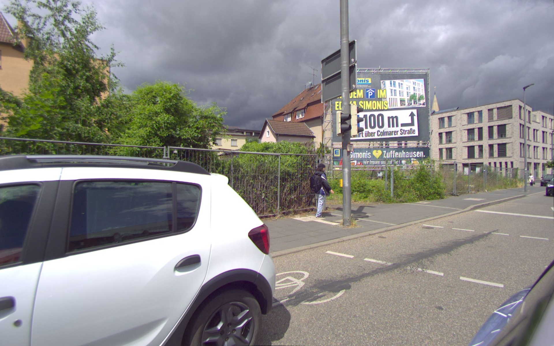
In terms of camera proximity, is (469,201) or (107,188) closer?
(107,188)

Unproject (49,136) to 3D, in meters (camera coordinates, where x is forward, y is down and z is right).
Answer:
(6.01, -0.67, -4.69)

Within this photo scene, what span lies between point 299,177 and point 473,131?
6254 centimetres

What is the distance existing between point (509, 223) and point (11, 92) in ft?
45.3

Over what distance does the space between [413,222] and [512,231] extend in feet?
7.32

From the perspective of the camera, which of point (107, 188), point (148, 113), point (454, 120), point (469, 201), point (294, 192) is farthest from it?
point (454, 120)

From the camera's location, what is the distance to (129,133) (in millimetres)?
7847

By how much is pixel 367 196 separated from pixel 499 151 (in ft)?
180

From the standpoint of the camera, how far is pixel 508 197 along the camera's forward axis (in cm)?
1509

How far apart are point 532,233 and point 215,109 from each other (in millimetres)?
8589

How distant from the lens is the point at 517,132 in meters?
51.3

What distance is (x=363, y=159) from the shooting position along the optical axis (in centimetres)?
1724

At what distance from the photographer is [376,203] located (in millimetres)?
12583

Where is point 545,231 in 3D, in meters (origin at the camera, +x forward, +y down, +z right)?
(7.25, 1.50, 6.90)

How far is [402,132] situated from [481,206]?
21.0 feet

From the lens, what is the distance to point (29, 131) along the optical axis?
5716 millimetres

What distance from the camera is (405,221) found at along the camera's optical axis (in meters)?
8.20

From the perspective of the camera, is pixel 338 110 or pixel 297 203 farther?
pixel 297 203

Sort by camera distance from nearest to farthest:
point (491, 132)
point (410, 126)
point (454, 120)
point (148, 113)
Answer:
1. point (148, 113)
2. point (410, 126)
3. point (491, 132)
4. point (454, 120)

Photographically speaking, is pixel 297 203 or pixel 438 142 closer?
pixel 297 203

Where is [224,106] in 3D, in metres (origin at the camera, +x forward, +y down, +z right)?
(7.64, -1.63, -1.31)

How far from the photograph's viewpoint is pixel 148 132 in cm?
737

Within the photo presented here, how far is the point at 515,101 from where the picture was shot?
51.4 m
